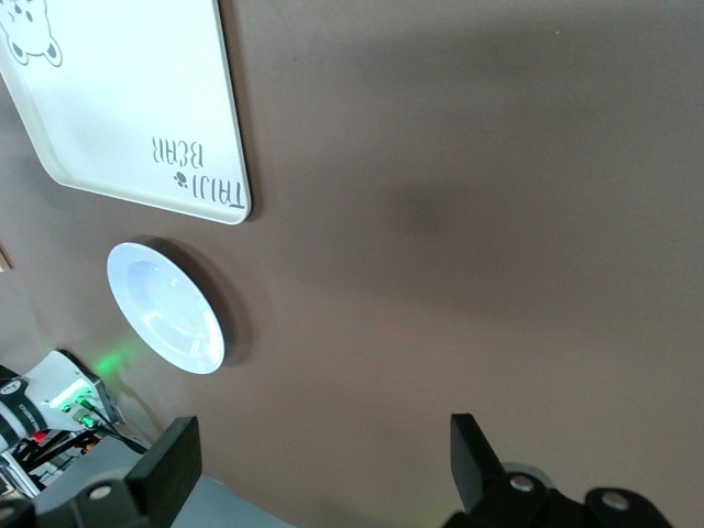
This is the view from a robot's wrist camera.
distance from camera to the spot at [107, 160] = 536mm.
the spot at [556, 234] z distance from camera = 316mm.
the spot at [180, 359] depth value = 646mm.
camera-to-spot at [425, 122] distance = 323mm.
